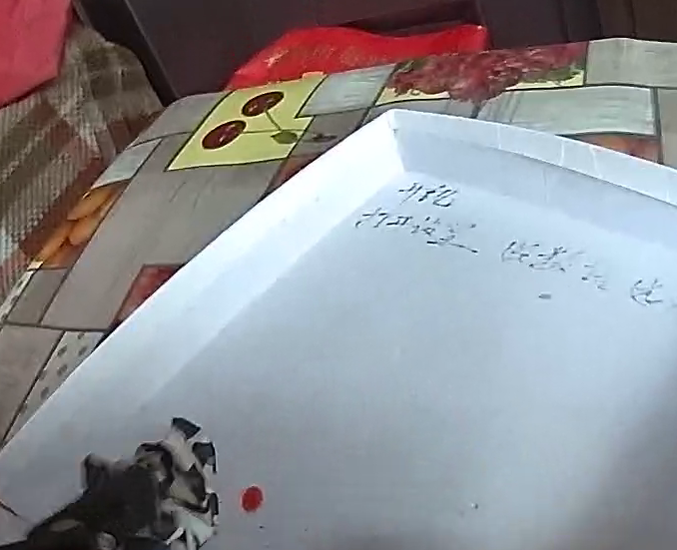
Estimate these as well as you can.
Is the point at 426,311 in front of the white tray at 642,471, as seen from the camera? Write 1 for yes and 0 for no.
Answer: 0
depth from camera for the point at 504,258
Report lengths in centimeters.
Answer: 28.2 centimeters.
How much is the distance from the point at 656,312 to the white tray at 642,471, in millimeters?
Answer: 74 millimeters.
